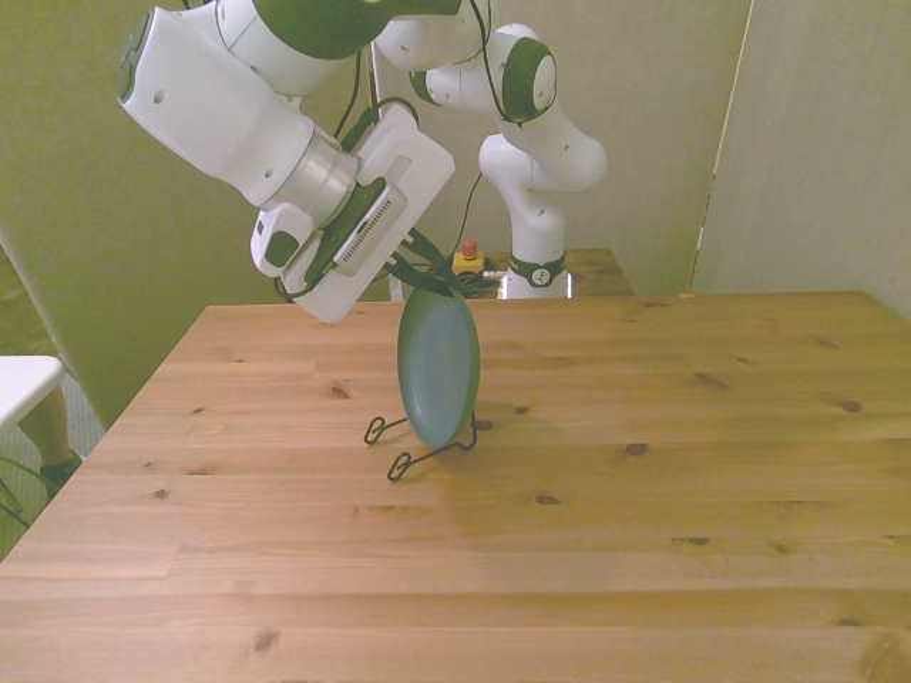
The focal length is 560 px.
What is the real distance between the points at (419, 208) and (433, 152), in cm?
5.2
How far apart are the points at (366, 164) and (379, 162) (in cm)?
1.1
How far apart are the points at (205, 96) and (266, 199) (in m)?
0.086
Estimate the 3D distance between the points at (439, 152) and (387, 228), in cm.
8.3
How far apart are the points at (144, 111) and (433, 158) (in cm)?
22.9
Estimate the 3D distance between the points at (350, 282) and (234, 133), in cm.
16.9
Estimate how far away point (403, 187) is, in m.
0.510
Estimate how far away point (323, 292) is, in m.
0.529
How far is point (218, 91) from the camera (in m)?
0.398
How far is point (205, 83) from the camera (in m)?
0.393
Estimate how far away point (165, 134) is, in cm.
40.6
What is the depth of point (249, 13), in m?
0.411
